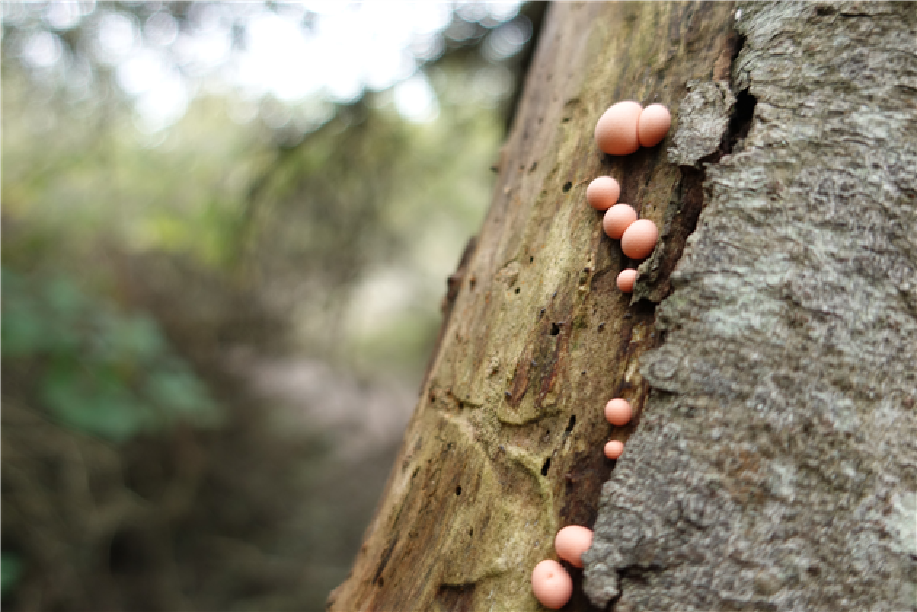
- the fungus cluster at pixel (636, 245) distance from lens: 12.2 cm
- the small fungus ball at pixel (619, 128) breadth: 1.0 cm
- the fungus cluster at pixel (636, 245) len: 10.5 cm
